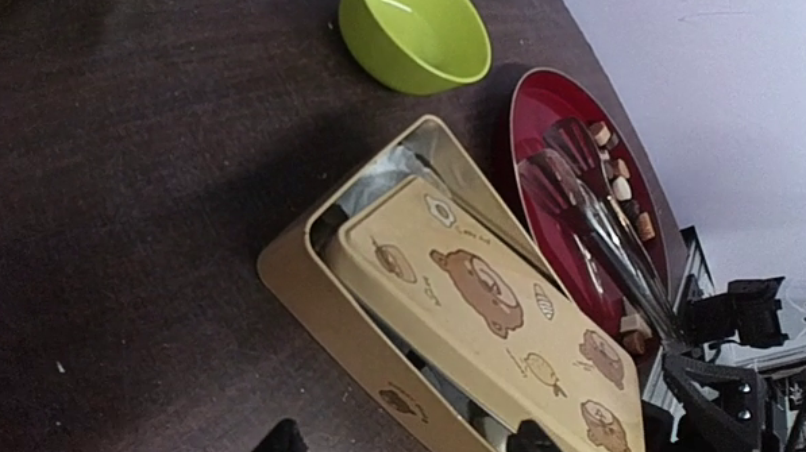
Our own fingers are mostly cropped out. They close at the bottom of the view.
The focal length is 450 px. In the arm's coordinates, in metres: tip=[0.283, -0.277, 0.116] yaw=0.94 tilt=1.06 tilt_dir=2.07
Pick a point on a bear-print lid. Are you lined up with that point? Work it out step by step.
Bear-print lid: pixel (479, 315)
Going straight down, the gripper lands at: (248, 426)
Offset right in the image: about 0.074 m
Offset up in the image: about 0.051 m
Image right, in the arm's axes = (cos(yaw), sin(yaw)) = (cos(0.94), sin(0.94)) = (0.590, 0.808)
Image up, in the arm's axes = (-sin(yaw), cos(yaw)) = (-0.808, 0.590)
Move = offset right * image right + offset up * image up = 0.074 * (0.590, 0.808) + 0.051 * (-0.808, 0.590) = (0.002, 0.090) m
New position = tip + move = (0.283, -0.277) + (0.002, 0.090) = (0.285, -0.187) m
Length of the move = sqrt(0.002^2 + 0.090^2) = 0.090 m
Lined up (within 0.02 m)? 0.090 >= 0.02, so no
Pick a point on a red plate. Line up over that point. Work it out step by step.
Red plate: pixel (546, 99)
Going straight down, the gripper lands at: (248, 426)
Offset right in the image: about 0.259 m
Offset up in the image: about 0.315 m
Image right, in the arm's axes = (cos(yaw), sin(yaw)) = (cos(0.94), sin(0.94)) = (0.590, 0.808)
Image up, in the arm's axes = (-sin(yaw), cos(yaw)) = (-0.808, 0.590)
Move = offset right * image right + offset up * image up = 0.259 * (0.590, 0.808) + 0.315 * (-0.808, 0.590) = (-0.102, 0.395) m
New position = tip + move = (0.283, -0.277) + (-0.102, 0.395) = (0.181, 0.118) m
Length of the move = sqrt((-0.102)^2 + 0.395^2) = 0.408 m
Lined up to begin with (within 0.02 m)? 0.408 >= 0.02, so no
